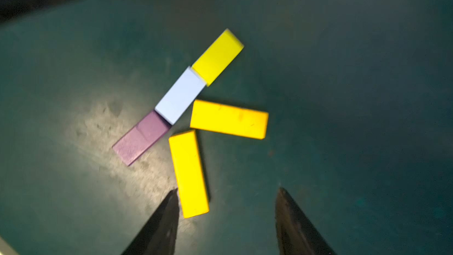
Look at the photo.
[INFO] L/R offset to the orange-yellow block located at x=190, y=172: Left 39mm
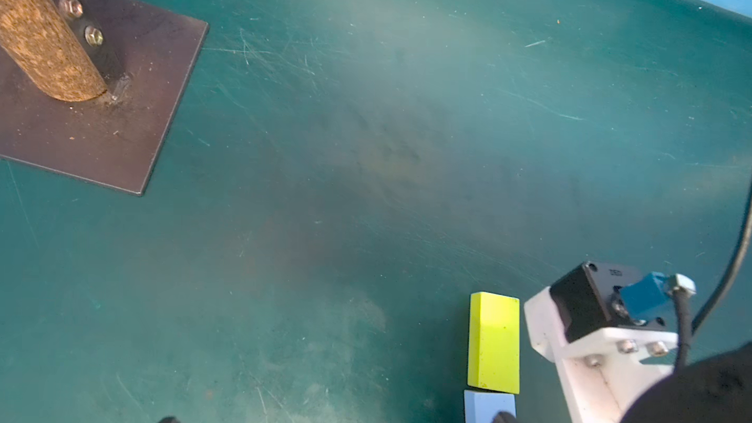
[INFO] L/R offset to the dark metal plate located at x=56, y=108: Left 190mm
